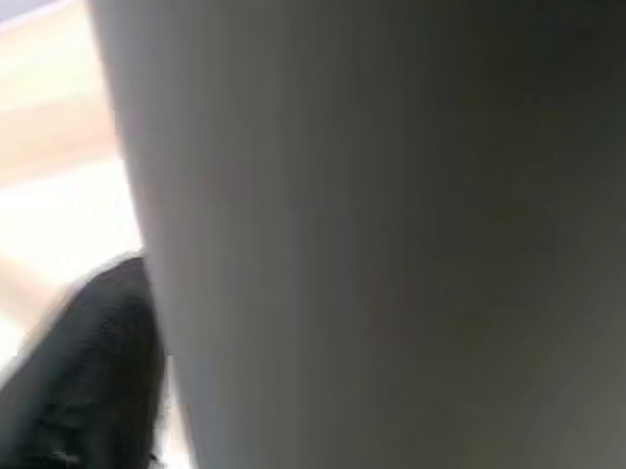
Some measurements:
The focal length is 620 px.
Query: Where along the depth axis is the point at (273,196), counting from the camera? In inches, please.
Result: It's roughly 2.0 inches from the lens.
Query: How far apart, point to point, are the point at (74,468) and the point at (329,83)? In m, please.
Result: My estimate is 0.045 meters.
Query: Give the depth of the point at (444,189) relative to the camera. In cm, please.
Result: Its depth is about 4.7 centimeters.
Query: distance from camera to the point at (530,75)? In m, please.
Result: Roughly 0.043 meters from the viewpoint.
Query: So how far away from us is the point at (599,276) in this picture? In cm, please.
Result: About 5.3 centimeters.
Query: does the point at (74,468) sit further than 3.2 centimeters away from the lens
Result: yes
